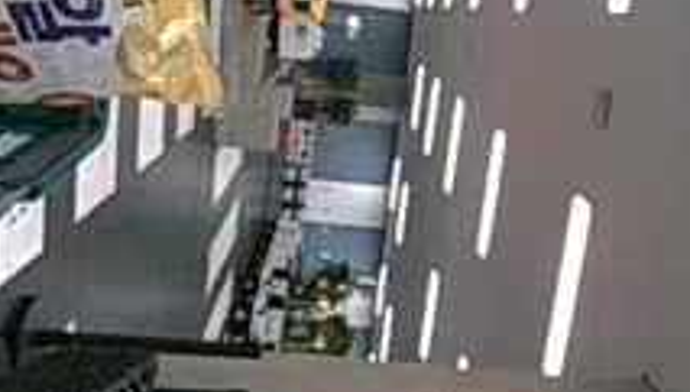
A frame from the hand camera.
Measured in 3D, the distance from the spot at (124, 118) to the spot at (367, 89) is 32.0 ft.
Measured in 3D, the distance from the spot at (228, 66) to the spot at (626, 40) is 12.3 ft.
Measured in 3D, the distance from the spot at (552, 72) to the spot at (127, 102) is 10.0 ft.
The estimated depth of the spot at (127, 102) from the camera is 12.3 ft.
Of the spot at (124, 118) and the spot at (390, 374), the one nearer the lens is the spot at (390, 374).
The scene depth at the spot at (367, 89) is 43.3 ft.
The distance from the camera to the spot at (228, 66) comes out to 21.3 ft.
